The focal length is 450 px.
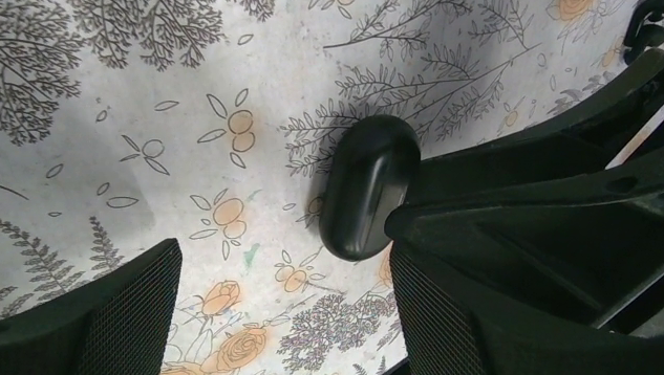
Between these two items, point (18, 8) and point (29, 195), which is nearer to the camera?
point (18, 8)

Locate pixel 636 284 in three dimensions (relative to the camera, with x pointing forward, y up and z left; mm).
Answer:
(154, -32, -98)

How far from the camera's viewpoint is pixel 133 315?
0.329ft

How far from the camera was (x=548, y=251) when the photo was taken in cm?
16.9

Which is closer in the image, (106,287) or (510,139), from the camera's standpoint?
(106,287)

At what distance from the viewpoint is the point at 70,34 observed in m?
0.113

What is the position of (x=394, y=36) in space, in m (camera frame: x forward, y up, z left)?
(0.181, 0.060, -0.024)

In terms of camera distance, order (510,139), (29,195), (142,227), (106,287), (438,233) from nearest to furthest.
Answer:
(106,287)
(29,195)
(142,227)
(438,233)
(510,139)

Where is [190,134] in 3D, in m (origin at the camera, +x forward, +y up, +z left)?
(0.147, 0.018, 0.047)

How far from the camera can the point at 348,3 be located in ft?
0.527

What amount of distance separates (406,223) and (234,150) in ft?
0.232

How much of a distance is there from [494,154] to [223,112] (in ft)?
0.386

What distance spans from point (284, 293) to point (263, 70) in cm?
11.1

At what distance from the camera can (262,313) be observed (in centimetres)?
21.3

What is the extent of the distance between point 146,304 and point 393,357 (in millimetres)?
249

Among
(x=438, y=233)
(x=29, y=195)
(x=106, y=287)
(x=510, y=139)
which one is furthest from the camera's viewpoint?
(x=510, y=139)

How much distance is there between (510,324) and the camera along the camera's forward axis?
80mm

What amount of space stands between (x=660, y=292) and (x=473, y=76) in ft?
0.382

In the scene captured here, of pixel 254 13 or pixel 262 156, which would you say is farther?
pixel 262 156

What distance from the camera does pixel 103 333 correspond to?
0.274ft

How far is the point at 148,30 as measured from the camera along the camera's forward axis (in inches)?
4.88

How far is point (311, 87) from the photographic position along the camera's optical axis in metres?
0.168

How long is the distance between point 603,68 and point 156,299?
30.2 cm
